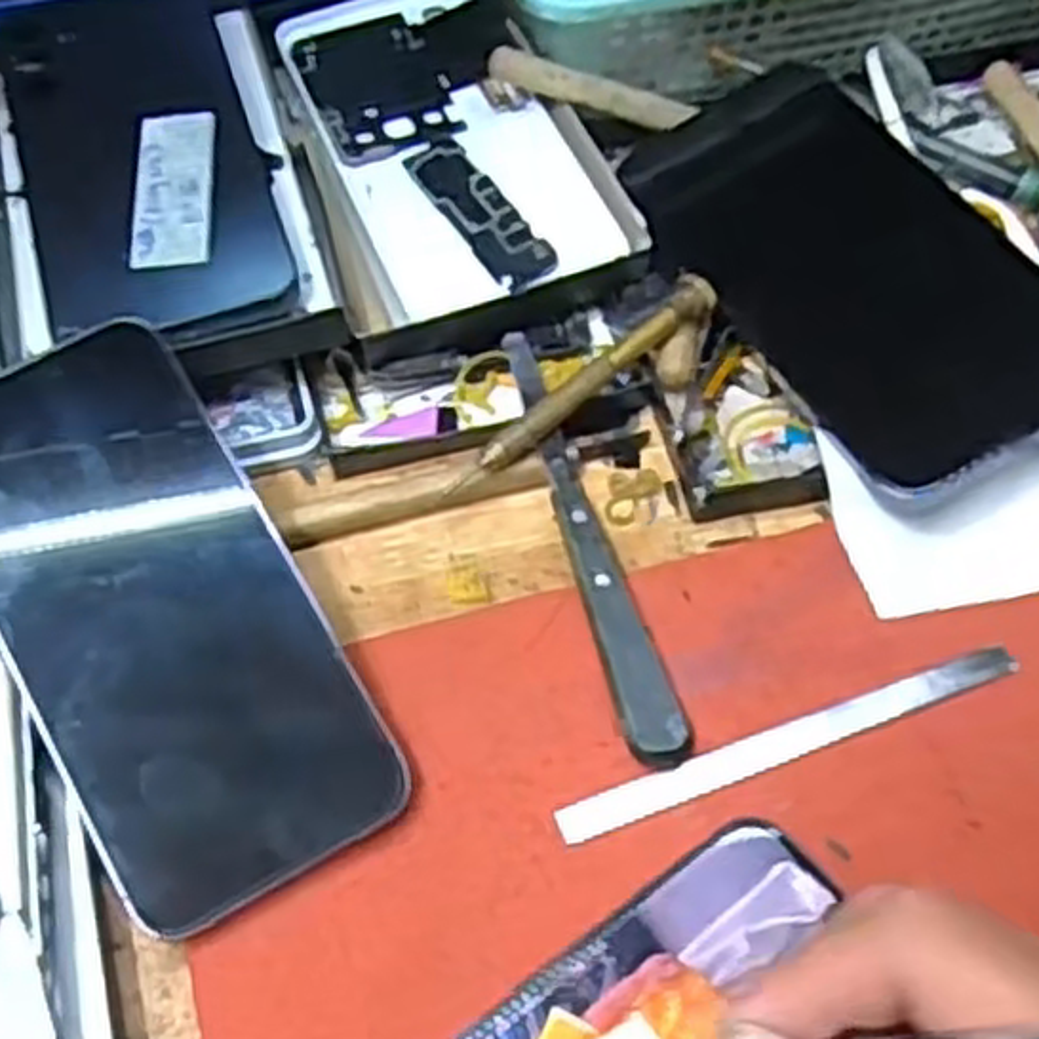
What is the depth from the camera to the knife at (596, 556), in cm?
36.3
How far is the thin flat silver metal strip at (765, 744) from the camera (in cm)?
33.1
